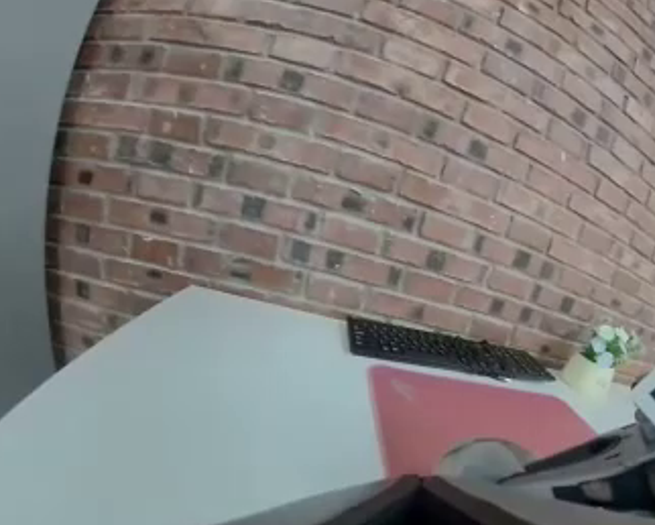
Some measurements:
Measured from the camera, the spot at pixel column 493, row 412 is 360 mm away.
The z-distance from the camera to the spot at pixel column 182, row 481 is 198 mm.
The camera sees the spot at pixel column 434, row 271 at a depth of 597 mm.
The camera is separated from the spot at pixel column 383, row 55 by 530 mm.
